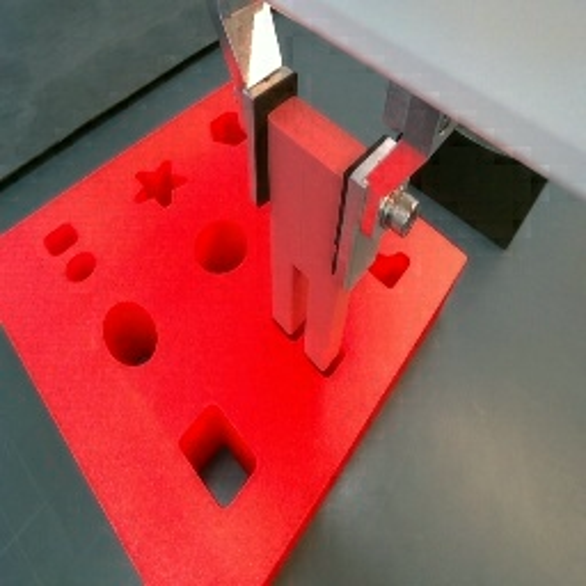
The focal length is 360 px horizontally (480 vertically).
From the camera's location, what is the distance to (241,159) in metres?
0.273

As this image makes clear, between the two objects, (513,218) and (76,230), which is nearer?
(76,230)

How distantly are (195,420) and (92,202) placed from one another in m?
0.146

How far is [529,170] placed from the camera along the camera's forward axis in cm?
26.8

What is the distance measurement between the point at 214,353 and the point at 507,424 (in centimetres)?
19.8

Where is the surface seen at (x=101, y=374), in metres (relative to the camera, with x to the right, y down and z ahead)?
(-0.099, 0.032, 0.191)

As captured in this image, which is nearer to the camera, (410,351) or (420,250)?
(410,351)

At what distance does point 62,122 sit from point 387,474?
365 millimetres

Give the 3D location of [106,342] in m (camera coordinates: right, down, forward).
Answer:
(-0.103, 0.020, 0.204)

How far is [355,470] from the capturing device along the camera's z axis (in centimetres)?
22.4

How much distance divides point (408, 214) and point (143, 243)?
18.1cm

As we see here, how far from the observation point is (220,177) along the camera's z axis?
26.3 centimetres

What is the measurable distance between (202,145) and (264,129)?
16.6cm

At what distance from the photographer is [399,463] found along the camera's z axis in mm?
226

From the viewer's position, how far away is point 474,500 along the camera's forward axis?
0.714ft

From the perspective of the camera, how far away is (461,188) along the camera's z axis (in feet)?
1.018

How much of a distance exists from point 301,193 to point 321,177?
1.4 cm

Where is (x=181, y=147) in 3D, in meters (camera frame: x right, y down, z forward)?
(-0.081, -0.086, 0.277)

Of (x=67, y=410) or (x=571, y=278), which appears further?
(x=571, y=278)

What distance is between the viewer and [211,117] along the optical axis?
0.971 feet

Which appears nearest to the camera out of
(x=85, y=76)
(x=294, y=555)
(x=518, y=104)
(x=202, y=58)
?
(x=518, y=104)

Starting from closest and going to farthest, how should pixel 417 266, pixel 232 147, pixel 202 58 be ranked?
pixel 417 266, pixel 232 147, pixel 202 58

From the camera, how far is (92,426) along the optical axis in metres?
0.178
